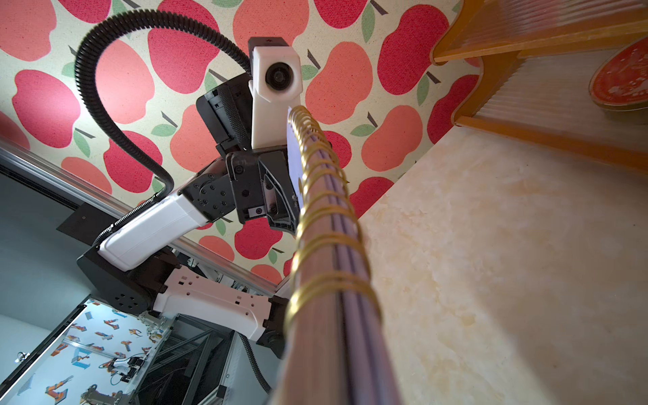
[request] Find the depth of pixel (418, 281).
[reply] About 400 mm.
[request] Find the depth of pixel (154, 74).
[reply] About 523 mm.
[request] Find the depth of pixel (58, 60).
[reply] About 507 mm.
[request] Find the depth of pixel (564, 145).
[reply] About 315 mm.
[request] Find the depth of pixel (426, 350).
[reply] About 329 mm.
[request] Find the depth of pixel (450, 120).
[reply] About 620 mm.
